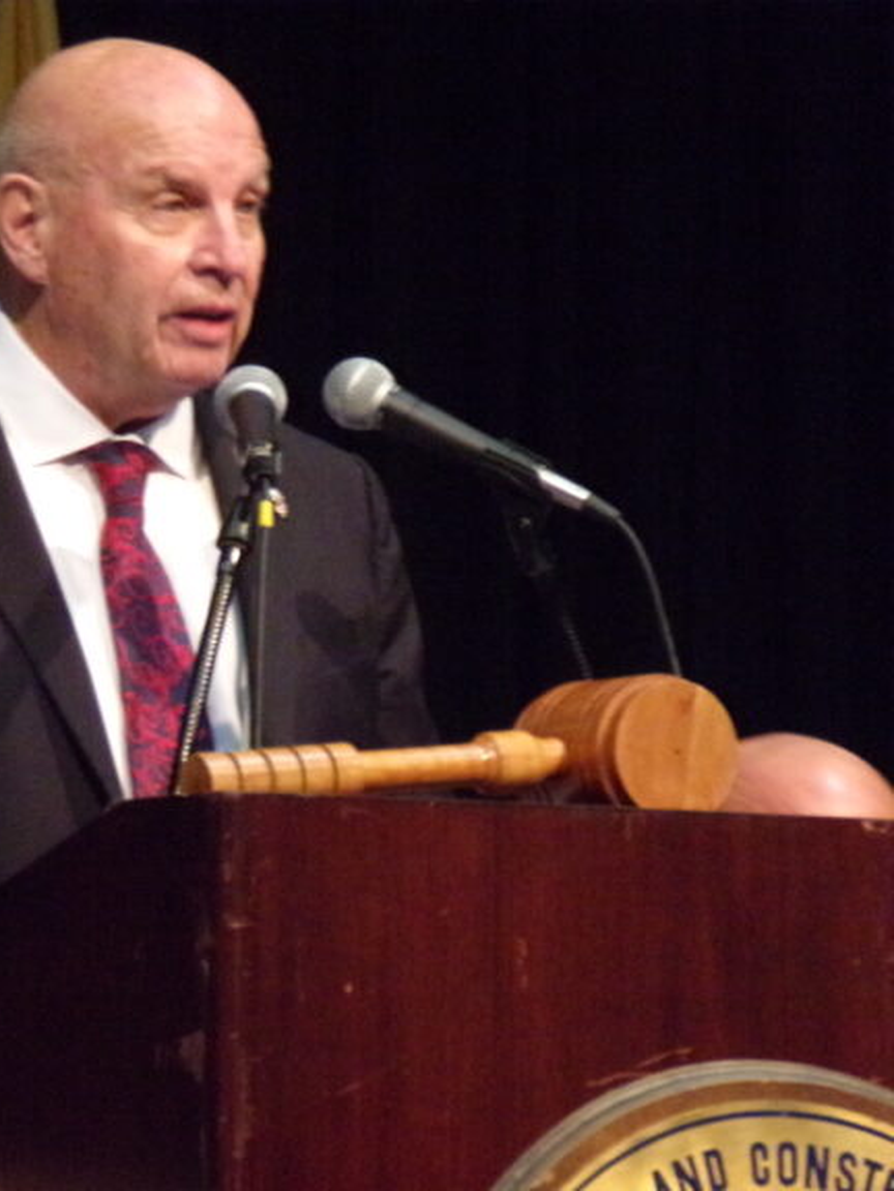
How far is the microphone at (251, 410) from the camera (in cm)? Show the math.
Opposite edges: (245, 365), (245, 456)
Real size across the view ≈ 6.2 cm
Size in pixels = 456 - 365 = 91 px
Focal length ≈ 13990 px
Distance from the camera = focal length · real size / size in pixels = 13990 · 6.2 / 91 = 953.2 cm
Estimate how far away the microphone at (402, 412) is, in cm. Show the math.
Opposite edges: (324, 407), (619, 514)
Real size across the view ≈ 21.3 cm
Size in pixels = √((619 - 324)² + (514 - 407)²) = 314 px
Distance from the camera = focal length · real size / size in pixels = 13990 · 21.3 / 314 = 949.0 cm
